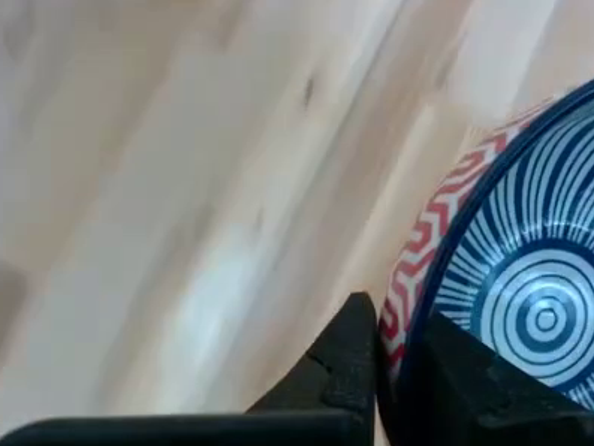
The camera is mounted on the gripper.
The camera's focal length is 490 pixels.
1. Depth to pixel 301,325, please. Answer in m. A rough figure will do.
0.25 m
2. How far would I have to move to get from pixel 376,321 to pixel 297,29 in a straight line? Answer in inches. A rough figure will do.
9 in
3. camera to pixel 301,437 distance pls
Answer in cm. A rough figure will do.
3 cm
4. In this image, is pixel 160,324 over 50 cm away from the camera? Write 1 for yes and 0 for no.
0
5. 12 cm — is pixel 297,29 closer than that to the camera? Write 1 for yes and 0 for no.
0
